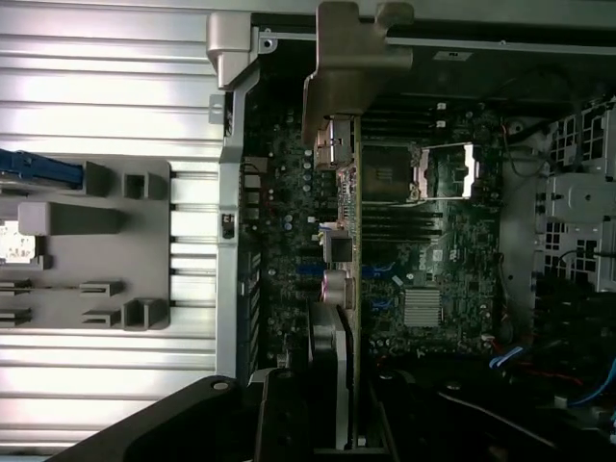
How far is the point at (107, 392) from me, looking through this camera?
0.468 meters or so.

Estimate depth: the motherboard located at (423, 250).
It's about 0.453 meters away.

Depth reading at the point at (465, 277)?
0.455 meters, roughly.

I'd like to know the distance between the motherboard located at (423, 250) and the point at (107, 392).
approx 0.428 meters

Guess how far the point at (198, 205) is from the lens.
It's 0.465 meters away.

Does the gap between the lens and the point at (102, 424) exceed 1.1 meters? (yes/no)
No

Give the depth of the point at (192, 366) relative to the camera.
0.470 meters.

